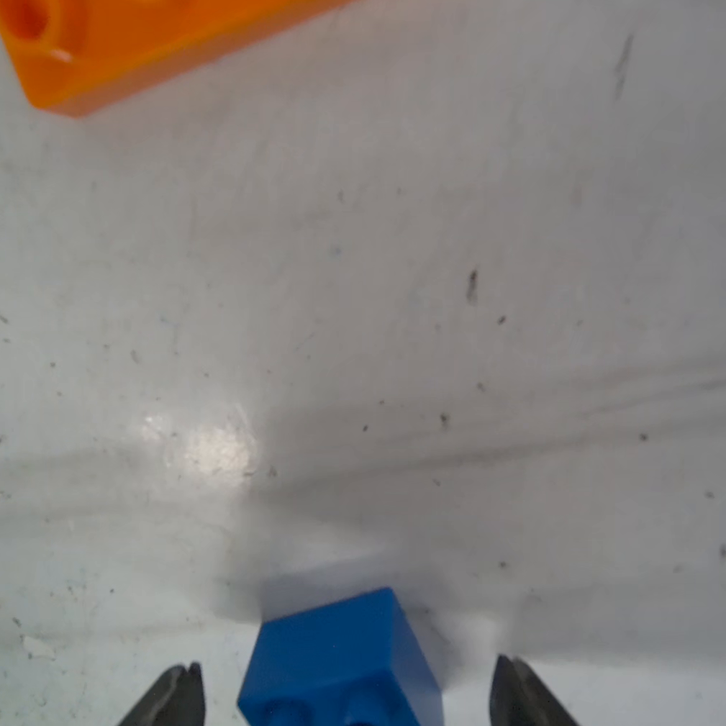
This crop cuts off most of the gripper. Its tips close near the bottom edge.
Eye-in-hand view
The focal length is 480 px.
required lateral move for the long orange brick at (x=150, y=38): Left
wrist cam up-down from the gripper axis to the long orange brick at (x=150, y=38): Up 10cm
